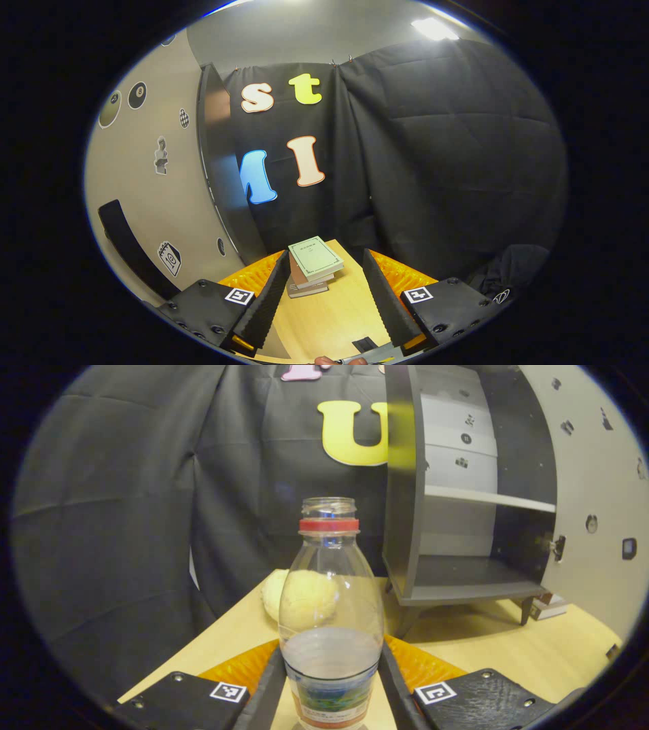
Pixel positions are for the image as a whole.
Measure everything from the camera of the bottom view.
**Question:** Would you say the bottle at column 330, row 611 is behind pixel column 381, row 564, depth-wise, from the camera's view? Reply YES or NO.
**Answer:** NO

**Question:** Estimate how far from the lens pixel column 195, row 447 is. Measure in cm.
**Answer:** 69.8 centimetres

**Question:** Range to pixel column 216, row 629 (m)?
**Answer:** 0.451 metres

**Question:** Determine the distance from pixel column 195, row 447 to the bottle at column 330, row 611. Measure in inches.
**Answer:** 37.5 inches

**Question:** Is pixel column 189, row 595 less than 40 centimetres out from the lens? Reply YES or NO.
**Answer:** NO

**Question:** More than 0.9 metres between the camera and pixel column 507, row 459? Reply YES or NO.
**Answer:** NO

